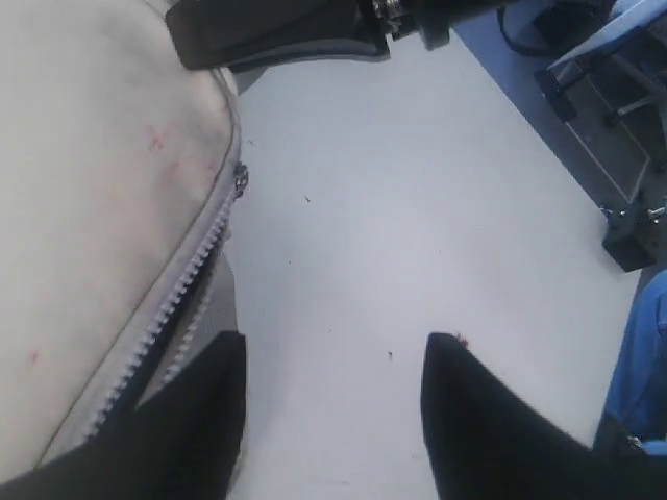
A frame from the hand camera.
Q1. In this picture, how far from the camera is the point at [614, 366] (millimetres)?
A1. Close to 462 mm.

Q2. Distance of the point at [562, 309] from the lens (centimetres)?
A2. Its depth is about 45.9 cm.

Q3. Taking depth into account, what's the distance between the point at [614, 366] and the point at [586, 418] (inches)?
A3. ~2.8 in

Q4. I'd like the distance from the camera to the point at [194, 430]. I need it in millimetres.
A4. It's 77 mm away.

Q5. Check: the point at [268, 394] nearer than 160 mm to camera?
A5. No.

